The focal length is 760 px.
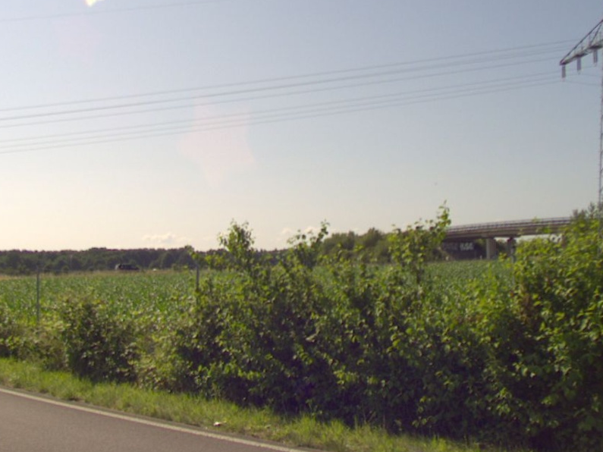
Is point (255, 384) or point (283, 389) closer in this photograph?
point (283, 389)

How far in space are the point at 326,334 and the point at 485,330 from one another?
2.10 meters

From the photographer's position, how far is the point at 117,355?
1218cm

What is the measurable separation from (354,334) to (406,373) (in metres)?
0.78

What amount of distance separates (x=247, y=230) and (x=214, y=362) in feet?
6.29

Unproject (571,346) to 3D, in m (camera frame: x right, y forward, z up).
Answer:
(2.45, 7.13, -1.08)

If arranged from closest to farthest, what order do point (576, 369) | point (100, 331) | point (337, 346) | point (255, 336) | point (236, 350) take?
point (576, 369) < point (337, 346) < point (255, 336) < point (236, 350) < point (100, 331)

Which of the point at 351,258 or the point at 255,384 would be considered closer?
the point at 351,258

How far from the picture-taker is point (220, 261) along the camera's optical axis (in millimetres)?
10206

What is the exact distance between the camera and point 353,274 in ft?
29.5

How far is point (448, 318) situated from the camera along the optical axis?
27.1 ft

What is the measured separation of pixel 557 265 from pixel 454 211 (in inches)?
48.9

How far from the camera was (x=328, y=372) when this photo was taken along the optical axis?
9.05m

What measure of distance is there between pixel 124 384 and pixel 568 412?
7.09 m

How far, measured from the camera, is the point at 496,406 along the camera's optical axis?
25.3ft

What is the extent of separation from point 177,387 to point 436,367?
4.54 meters

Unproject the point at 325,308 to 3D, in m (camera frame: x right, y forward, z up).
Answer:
(0.28, 9.45, -0.99)

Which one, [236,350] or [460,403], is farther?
[236,350]

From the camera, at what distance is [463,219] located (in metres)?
8.84

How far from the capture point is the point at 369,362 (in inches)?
333

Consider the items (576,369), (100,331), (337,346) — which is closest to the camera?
(576,369)

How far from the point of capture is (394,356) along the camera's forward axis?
8.58 m

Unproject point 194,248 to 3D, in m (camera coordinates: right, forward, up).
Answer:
(-1.46, 10.18, -0.30)
